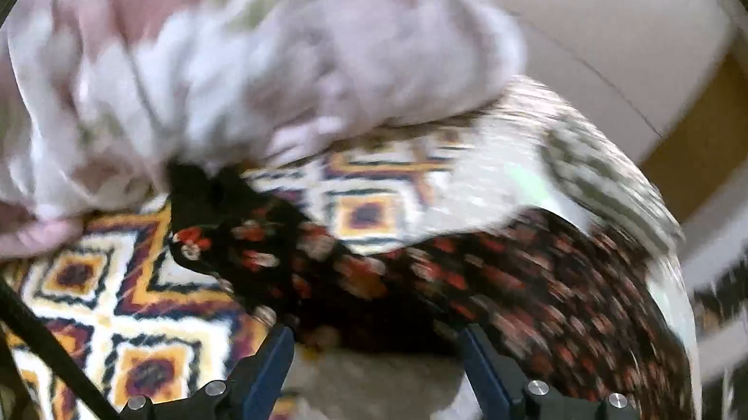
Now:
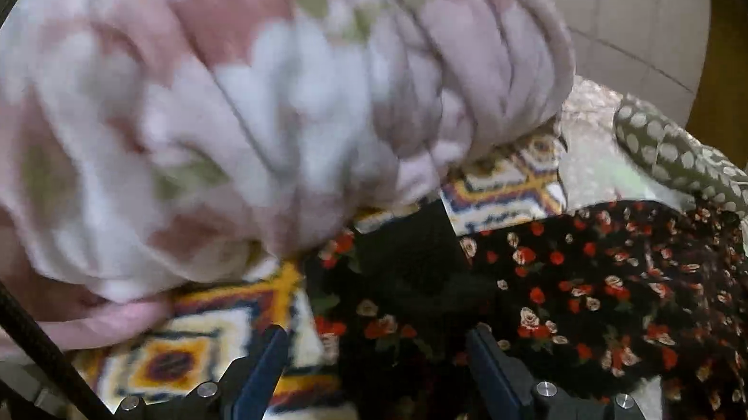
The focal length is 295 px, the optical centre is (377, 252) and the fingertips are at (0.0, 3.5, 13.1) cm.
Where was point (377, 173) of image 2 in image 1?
[246, 138]
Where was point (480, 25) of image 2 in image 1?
[369, 20]
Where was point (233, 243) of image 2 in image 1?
[135, 180]
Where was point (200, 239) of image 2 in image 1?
[105, 176]
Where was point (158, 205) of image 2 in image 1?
[79, 148]
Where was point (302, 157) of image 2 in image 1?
[187, 120]
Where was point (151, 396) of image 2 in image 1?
[58, 299]
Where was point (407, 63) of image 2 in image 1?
[291, 48]
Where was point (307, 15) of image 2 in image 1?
[212, 5]
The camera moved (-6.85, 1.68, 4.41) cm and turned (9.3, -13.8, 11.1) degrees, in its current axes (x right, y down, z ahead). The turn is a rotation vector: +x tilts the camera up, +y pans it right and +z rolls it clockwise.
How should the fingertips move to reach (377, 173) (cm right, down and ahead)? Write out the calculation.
In image 1: (246, 138)
Lens distortion: too large to triangulate
Estimated depth ≈ 22.9 cm
Right of the camera = (x - centre x) · depth / focal length = (377 - 377) · 22.9 / 295 = 0.0 cm
Down from the camera = (y - centre y) · depth / focal length = (173 - 252) · 22.9 / 295 = -6.1 cm
From the fingertips = (right, down, depth) - fingertips = (0.0, -6.1, 22.9) - (0.0, 3.5, 13.1) = (0.0, -9.6, 9.8) cm
Between the fingers? no
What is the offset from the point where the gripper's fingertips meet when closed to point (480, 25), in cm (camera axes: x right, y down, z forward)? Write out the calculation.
In image 1: (369, 20)
Lens distortion: too large to triangulate
Estimated depth ≈ 18.5 cm
Right of the camera ≈ 8.8 cm
Down from the camera ≈ -19.4 cm
From the fingertips = (right, down, depth) - fingertips = (8.8, -19.4, 18.5) - (0.0, 3.5, 13.1) = (8.8, -22.9, 5.4) cm
Between the fingers? no
